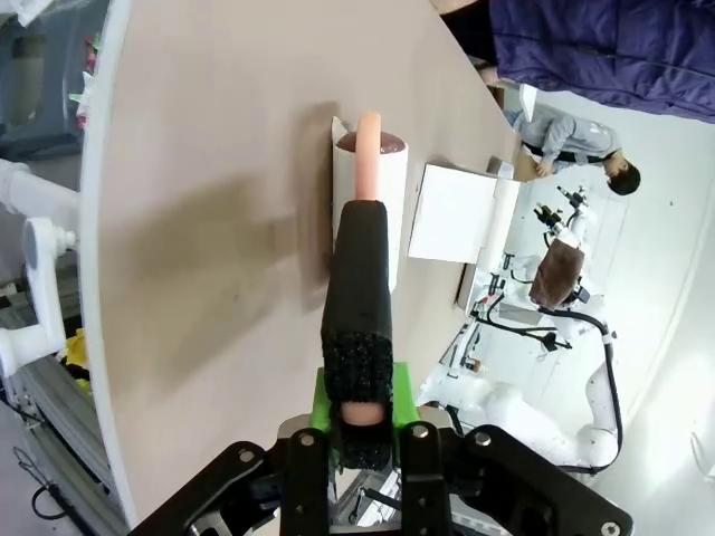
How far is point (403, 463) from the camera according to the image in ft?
0.331

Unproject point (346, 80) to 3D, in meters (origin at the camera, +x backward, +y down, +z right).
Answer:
(-0.220, -0.124, -0.011)

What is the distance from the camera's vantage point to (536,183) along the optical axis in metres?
3.750

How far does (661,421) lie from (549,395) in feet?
4.255

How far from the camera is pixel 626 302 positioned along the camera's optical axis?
3.433 metres

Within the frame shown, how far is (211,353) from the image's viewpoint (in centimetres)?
19.1

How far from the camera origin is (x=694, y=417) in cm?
219.5

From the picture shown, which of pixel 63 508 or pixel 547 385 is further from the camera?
pixel 547 385

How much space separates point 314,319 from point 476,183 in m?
0.249

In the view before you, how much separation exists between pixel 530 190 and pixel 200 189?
13.554ft

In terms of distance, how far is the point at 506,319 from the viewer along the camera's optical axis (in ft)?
9.702

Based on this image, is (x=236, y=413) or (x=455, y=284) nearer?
(x=236, y=413)

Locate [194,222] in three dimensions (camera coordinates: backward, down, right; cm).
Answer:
(-15.6, -2.7, -7.1)

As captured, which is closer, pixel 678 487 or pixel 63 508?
pixel 63 508

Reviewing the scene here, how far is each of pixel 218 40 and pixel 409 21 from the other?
0.194 meters

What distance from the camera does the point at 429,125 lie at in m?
0.376

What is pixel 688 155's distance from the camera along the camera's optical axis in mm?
2890

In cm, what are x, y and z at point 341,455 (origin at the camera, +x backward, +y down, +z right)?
(-12.4, 5.5, -0.8)

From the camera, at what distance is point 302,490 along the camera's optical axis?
8.9cm

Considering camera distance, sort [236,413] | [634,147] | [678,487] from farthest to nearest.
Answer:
[634,147] > [678,487] > [236,413]

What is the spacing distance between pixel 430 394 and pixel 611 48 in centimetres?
101.5

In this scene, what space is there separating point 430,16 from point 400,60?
7.5 centimetres

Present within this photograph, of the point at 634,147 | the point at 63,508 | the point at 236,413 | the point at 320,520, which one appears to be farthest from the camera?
the point at 634,147
